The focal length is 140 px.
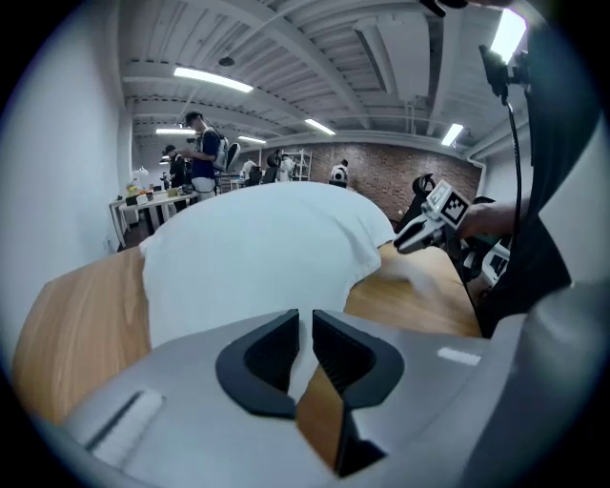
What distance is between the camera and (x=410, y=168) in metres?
3.48

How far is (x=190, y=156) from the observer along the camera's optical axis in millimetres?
1223

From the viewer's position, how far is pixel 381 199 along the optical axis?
4.29 m

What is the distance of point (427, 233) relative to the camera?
258 millimetres

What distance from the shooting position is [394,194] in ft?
13.19

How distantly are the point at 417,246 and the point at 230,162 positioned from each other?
203.8 cm

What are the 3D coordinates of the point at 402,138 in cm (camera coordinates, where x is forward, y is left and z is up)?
(317.9, -288.6, 300.9)

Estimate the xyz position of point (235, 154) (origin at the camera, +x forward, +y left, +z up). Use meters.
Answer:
(1.570, 0.865, 1.102)

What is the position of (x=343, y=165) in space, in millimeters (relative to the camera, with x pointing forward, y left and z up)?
(4046, -1219, 2344)

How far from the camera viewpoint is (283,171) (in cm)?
423.0

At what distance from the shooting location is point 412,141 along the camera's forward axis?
305.5 cm

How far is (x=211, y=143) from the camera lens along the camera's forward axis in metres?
1.27

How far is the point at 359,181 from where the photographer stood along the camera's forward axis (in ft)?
14.86
